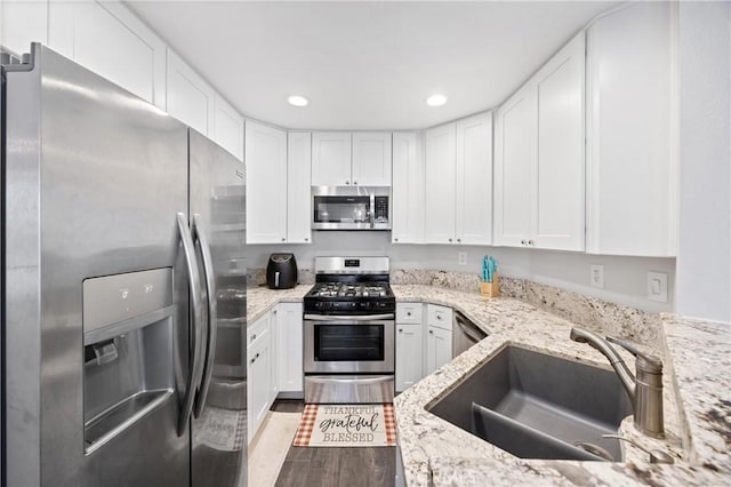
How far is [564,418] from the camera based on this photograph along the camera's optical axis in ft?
3.75

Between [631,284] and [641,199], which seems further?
[631,284]

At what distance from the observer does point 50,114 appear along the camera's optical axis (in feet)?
1.74

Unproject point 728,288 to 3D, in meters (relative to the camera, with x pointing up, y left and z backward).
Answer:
(-0.15, -1.25, -0.98)

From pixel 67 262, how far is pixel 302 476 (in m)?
1.79

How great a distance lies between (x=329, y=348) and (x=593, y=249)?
6.23 feet

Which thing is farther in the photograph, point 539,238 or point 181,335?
point 539,238

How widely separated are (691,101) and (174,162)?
5.78 ft

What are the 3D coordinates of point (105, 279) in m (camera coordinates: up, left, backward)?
(-0.08, 0.57, -0.62)

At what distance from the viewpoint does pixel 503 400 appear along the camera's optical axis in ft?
4.10

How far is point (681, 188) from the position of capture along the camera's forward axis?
1069mm

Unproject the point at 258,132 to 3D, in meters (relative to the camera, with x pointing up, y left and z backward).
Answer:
(0.99, 0.95, -2.53)

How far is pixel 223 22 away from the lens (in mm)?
1338

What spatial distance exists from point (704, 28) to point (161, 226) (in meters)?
1.91

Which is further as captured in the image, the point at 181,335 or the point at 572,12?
the point at 572,12

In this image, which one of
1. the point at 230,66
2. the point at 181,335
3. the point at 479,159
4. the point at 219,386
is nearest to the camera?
the point at 181,335

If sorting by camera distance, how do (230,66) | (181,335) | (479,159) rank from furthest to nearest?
(479,159) > (230,66) > (181,335)

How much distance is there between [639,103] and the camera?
118cm

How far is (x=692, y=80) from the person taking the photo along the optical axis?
1.03 meters

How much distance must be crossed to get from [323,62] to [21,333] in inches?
66.5

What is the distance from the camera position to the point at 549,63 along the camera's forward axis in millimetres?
1584

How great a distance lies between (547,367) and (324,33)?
73.2 inches

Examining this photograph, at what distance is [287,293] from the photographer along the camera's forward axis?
2.56 meters
